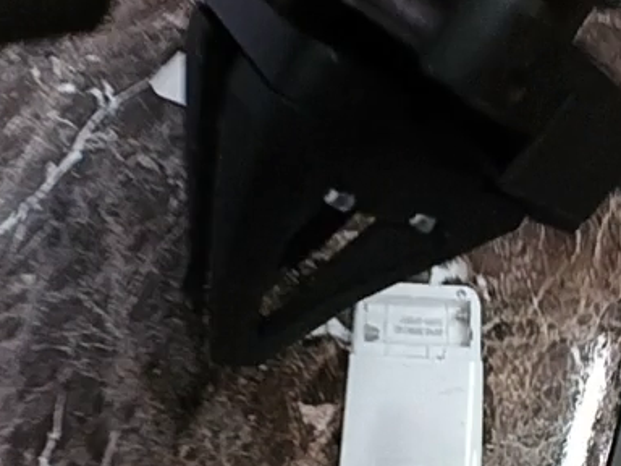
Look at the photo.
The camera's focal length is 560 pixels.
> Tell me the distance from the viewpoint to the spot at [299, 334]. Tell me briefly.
Depth: 136 mm.
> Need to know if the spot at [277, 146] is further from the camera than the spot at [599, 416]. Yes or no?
no
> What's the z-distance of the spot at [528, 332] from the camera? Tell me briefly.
It's roughly 232 mm from the lens.
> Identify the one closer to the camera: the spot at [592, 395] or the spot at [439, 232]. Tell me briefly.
The spot at [439, 232] is closer to the camera.
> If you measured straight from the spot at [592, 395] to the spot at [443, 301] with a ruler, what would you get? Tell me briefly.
Approximately 79 mm.
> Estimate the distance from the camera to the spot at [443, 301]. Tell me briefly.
Looks like 230 mm.
